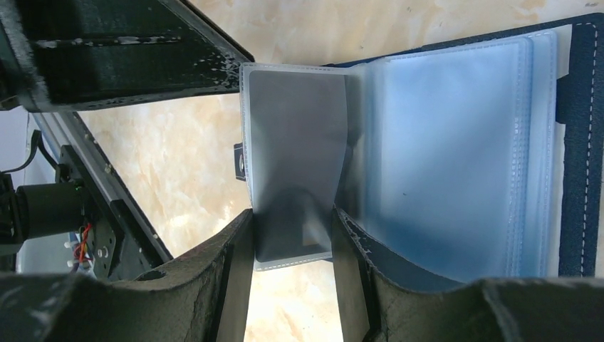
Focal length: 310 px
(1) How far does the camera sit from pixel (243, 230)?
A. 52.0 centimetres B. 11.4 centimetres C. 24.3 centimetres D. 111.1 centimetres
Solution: B. 11.4 centimetres
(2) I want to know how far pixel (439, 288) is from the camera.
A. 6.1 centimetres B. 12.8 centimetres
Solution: A. 6.1 centimetres
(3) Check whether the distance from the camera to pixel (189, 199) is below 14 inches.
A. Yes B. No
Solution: A. Yes
